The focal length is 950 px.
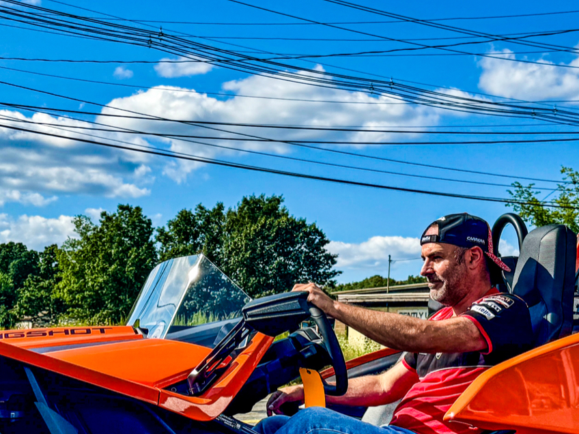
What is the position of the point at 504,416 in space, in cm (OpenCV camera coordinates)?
(67, 63, 302)

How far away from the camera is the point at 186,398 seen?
8.89 feet

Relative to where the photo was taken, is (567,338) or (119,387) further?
(567,338)

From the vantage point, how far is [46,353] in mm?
3346

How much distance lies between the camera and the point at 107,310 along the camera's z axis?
201 feet

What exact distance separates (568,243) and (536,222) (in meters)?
30.2

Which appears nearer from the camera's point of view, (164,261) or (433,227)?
(433,227)

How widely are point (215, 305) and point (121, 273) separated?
59.5 m

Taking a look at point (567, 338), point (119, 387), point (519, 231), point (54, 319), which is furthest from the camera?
point (54, 319)

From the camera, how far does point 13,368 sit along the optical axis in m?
2.52

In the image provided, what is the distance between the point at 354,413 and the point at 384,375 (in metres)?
0.20

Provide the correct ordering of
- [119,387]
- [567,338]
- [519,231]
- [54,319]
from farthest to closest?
[54,319] > [519,231] > [567,338] > [119,387]

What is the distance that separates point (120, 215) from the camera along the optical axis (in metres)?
64.5

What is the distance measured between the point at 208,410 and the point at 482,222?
1.51 meters

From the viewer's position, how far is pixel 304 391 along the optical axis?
3.46 meters

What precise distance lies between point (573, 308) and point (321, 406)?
102 cm

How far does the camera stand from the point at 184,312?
14.7 ft

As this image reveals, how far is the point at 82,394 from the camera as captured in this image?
2.55 metres

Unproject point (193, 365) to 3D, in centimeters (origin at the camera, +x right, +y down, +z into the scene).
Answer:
(-37, 57, 360)

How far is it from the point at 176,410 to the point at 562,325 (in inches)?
60.6

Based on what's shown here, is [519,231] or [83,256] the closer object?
[519,231]

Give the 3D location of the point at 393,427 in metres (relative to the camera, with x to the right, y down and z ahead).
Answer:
(0.34, 0.70, 3.16)

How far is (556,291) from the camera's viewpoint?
351 cm
